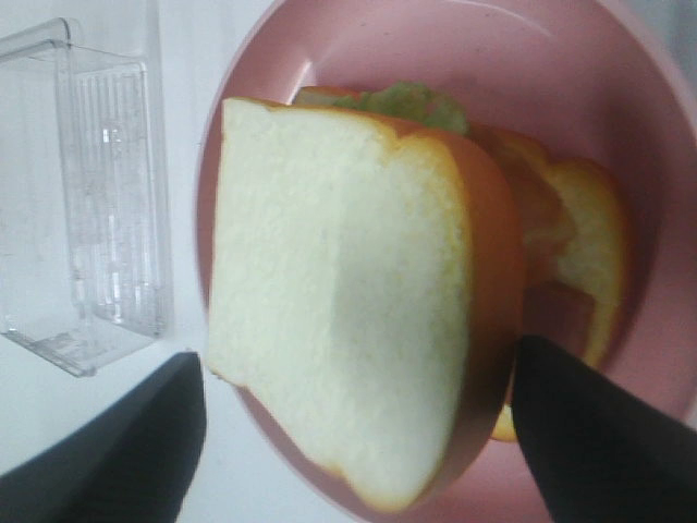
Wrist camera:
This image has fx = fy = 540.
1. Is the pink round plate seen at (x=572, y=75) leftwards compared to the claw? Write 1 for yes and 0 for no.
0
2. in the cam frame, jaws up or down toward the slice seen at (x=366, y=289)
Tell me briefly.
That's a move up.
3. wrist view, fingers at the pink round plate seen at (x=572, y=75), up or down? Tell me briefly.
Up, as the camera sees it.
